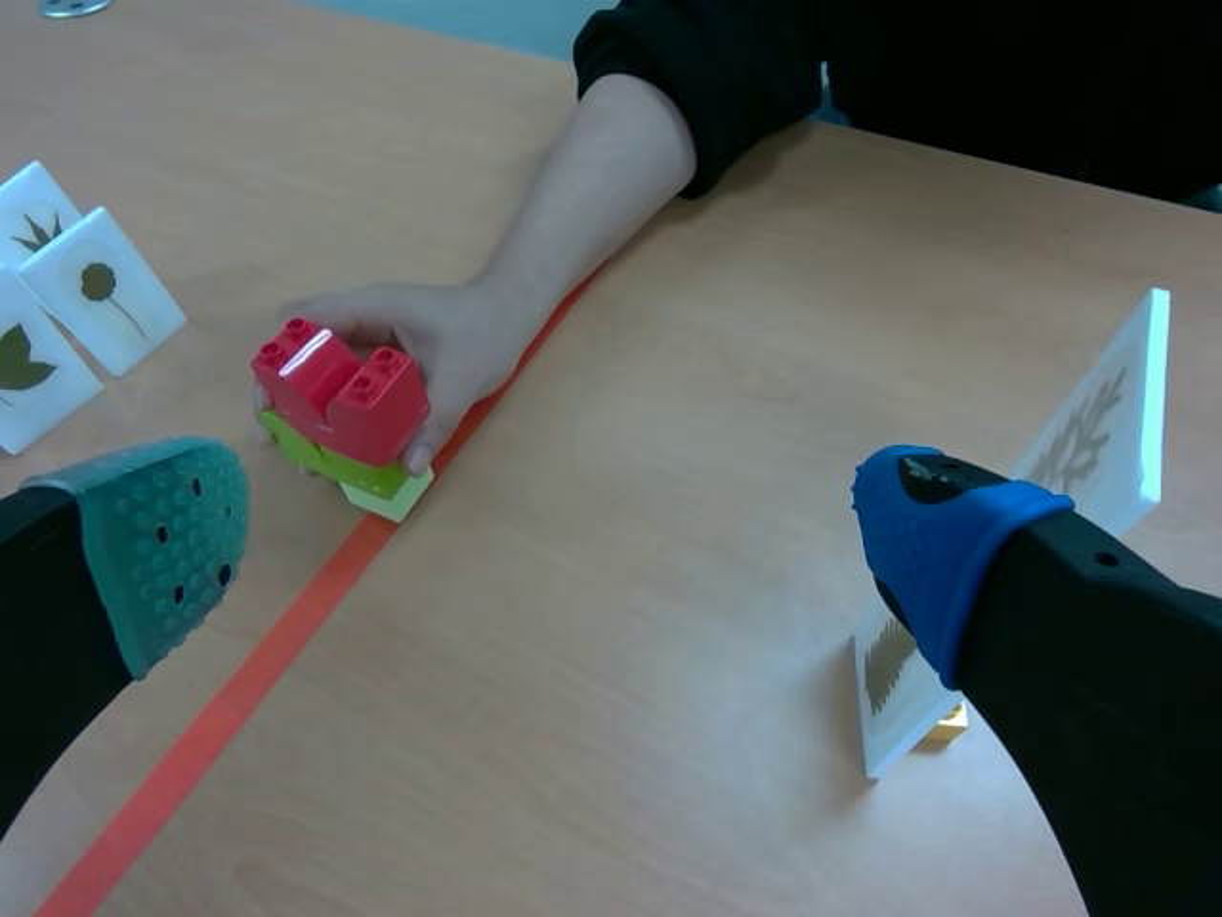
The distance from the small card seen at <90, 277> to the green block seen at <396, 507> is 22.3 cm.
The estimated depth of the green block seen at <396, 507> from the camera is 37.6 cm.
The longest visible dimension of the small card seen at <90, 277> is 8.3 cm.
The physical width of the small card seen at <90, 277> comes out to 5.5 cm.
